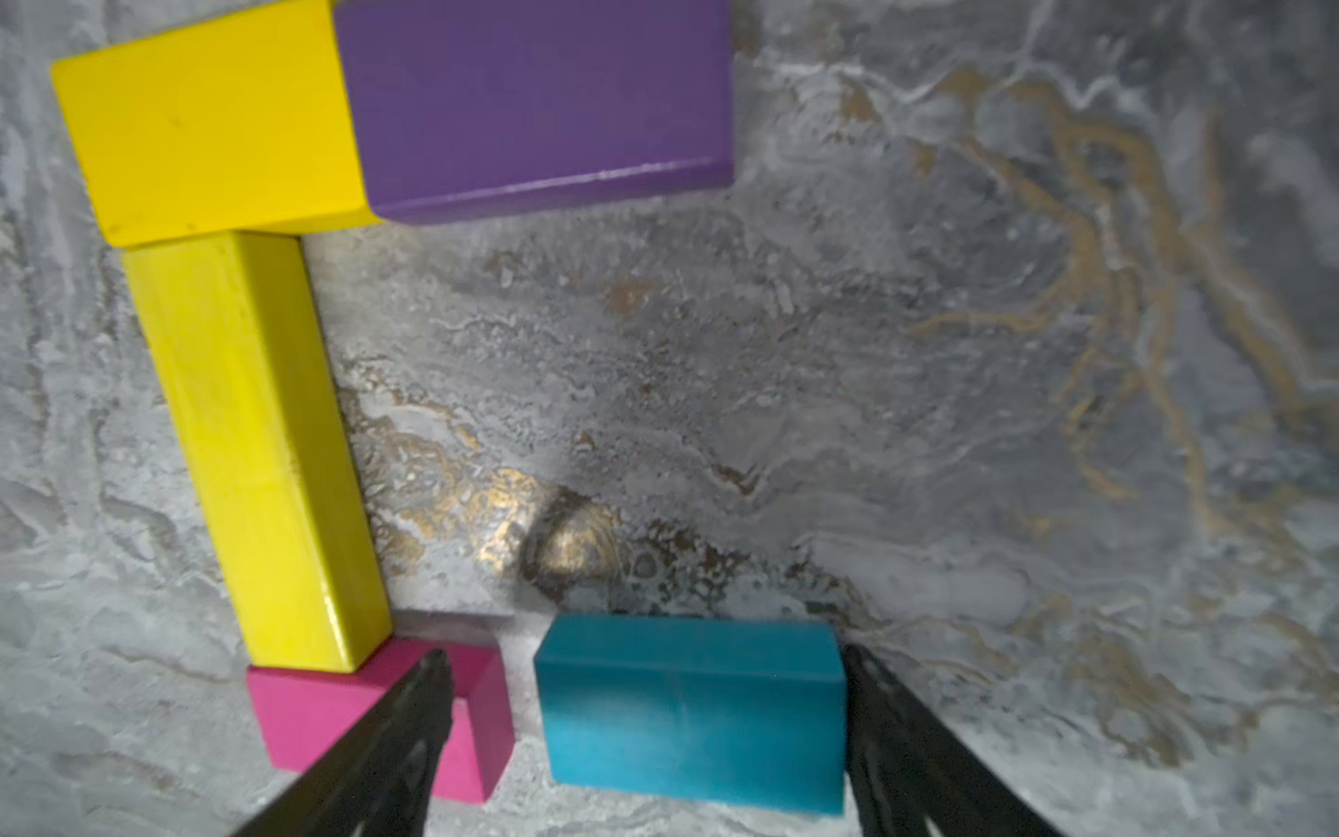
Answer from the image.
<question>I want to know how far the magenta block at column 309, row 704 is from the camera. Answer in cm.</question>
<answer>11.1cm</answer>
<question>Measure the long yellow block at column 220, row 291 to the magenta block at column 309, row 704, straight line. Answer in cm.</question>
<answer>8.9cm</answer>
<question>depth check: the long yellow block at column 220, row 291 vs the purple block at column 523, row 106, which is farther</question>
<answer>The long yellow block</answer>
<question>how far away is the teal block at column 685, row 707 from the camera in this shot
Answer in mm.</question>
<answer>87mm</answer>
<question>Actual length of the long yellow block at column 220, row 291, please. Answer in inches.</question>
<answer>3.5in</answer>
